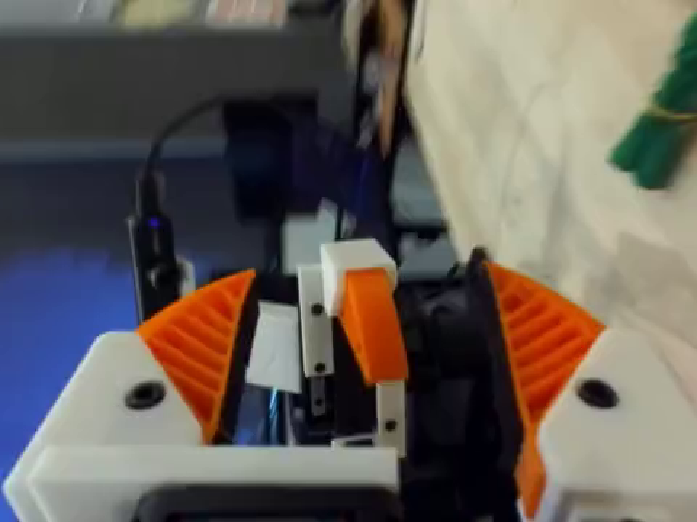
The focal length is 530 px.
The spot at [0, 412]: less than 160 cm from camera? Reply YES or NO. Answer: NO.
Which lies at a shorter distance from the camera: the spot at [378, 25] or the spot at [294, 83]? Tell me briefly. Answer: Going with the spot at [378, 25].
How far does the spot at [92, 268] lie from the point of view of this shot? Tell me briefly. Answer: Maybe 247 cm.
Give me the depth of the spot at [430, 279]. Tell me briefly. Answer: Roughly 266 cm.
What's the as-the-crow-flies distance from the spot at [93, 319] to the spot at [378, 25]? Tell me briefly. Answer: About 177 cm, straight-line.
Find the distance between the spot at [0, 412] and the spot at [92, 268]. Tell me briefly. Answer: Straight line: 69 cm.
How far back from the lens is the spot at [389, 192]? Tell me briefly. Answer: That's 97 cm.
